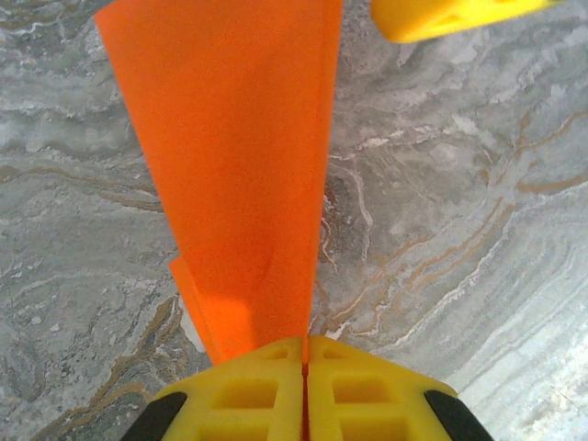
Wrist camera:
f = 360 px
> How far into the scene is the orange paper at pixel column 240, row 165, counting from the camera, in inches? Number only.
4.7
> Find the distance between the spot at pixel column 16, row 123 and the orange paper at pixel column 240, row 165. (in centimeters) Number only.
9.0
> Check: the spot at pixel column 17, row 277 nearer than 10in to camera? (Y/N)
Y.
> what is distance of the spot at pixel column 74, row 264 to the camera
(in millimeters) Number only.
115
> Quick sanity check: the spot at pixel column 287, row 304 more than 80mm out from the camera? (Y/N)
Y.
